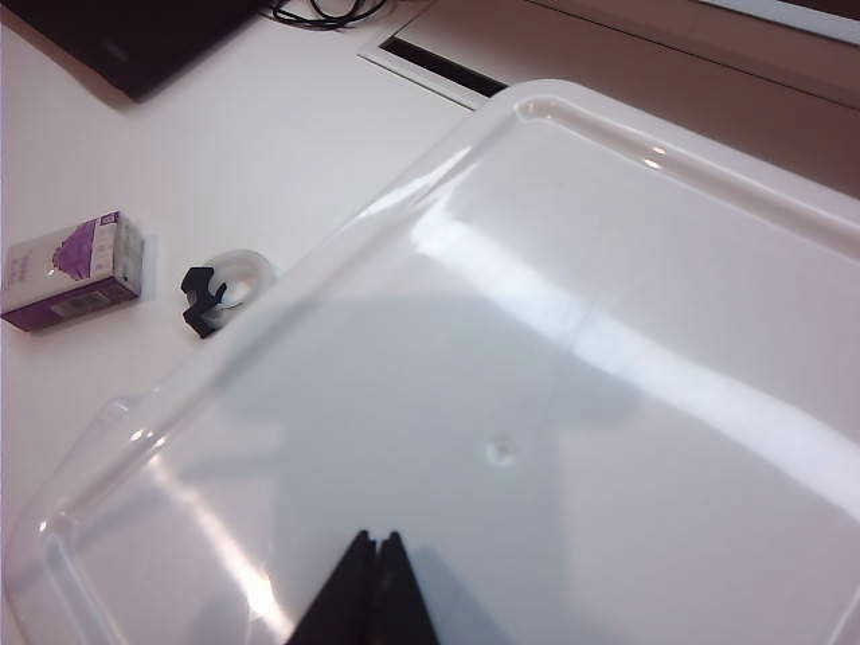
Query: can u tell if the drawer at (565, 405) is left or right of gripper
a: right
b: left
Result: a
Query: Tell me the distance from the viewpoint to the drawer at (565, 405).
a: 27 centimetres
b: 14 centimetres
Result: a
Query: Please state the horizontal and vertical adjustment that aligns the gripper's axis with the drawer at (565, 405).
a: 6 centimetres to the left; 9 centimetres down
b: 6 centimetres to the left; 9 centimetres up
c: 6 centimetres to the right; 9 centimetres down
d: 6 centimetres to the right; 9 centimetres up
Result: c
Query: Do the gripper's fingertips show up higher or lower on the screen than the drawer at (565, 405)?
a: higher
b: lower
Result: b
